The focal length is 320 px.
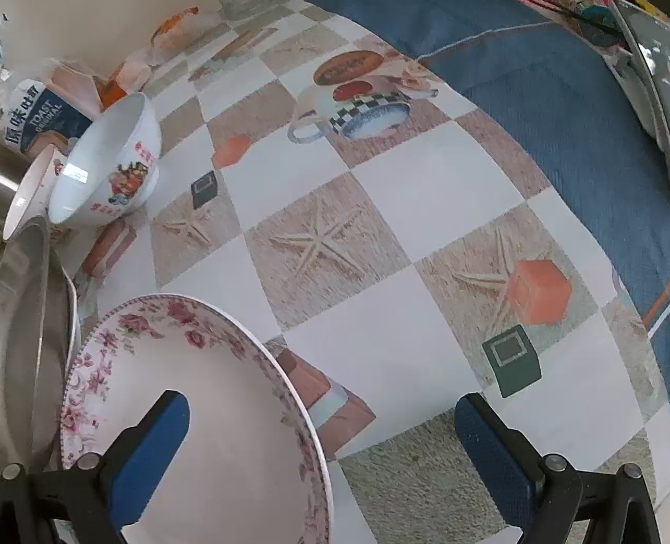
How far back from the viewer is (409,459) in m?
0.110

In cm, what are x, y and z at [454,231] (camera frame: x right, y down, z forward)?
(5.4, -1.9, 13.7)

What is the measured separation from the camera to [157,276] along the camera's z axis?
0.178 metres

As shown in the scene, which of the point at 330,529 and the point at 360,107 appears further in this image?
the point at 360,107

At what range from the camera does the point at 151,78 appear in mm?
309

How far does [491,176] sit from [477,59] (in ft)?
0.360

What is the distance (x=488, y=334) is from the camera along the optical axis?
0.118 metres

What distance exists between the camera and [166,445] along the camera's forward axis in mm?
80

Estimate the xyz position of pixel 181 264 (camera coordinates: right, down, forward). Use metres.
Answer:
(-0.091, -0.006, 0.175)

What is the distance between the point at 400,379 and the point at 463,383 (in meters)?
0.026

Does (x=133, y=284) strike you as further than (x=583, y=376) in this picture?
Yes

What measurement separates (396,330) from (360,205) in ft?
0.206

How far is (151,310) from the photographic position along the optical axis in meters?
0.139

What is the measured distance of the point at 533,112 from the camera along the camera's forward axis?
5.81 inches

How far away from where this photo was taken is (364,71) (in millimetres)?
192

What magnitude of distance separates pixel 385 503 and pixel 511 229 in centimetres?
13.1

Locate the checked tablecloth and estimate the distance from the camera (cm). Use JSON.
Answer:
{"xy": [365, 244], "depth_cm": 14.6}

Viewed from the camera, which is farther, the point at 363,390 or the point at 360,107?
the point at 360,107
